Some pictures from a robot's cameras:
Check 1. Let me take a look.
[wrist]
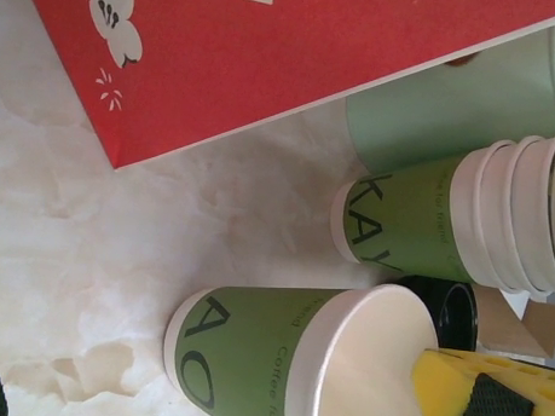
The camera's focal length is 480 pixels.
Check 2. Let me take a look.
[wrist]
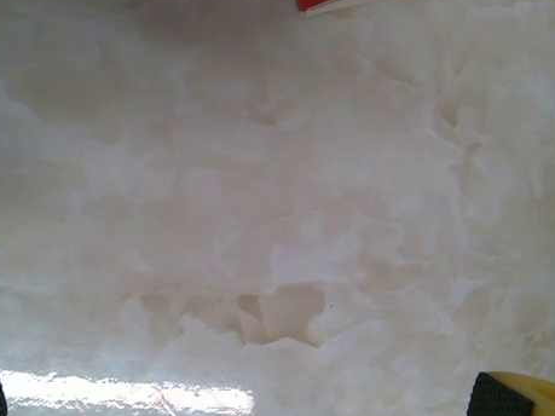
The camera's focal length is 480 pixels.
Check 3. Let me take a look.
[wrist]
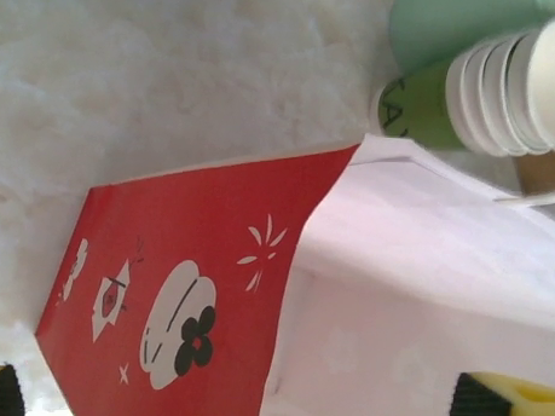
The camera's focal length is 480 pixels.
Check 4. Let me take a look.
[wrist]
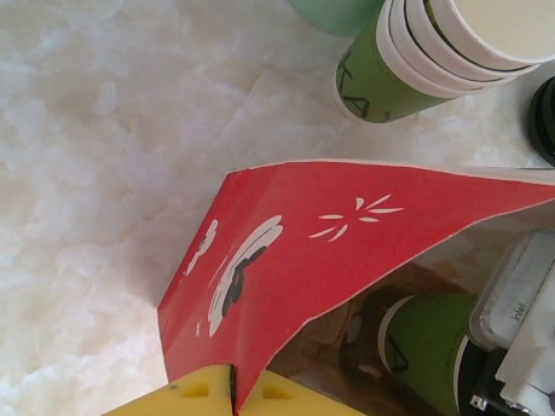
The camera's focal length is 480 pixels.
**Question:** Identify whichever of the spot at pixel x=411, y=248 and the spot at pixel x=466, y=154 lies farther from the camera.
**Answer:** The spot at pixel x=466, y=154.

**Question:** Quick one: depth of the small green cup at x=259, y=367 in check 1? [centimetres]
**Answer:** Roughly 18.1 cm.

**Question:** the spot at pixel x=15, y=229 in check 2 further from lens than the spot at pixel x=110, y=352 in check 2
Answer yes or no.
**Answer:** No.

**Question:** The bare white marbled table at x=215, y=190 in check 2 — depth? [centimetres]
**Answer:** Roughly 16.8 cm.

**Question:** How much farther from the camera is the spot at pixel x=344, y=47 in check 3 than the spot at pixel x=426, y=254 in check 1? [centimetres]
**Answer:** 15.2 cm.

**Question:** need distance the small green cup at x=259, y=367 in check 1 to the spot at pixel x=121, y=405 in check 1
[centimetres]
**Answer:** Roughly 9.0 cm.

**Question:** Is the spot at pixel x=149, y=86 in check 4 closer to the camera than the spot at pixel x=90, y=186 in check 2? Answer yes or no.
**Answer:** No.

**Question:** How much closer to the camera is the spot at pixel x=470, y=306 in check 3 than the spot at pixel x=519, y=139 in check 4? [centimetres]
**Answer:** 13.6 cm.

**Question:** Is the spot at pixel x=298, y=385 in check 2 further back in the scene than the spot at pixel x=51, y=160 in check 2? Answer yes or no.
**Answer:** Yes.

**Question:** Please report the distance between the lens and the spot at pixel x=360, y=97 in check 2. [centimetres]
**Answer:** Roughly 18.8 cm.

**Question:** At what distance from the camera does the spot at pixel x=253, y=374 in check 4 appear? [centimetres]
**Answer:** Roughly 8.2 cm.

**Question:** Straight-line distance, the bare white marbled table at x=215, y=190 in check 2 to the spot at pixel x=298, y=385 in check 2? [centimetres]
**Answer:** Roughly 9.3 cm.

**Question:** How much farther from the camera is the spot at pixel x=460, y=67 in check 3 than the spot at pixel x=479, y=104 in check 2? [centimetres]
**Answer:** 14.9 cm.

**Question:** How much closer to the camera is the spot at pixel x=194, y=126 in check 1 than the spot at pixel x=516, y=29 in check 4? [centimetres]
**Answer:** 7.2 cm.

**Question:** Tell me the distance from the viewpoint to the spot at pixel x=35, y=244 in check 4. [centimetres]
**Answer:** Roughly 30.9 cm.

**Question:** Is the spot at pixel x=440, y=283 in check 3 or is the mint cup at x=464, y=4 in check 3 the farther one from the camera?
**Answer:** The mint cup at x=464, y=4 in check 3.

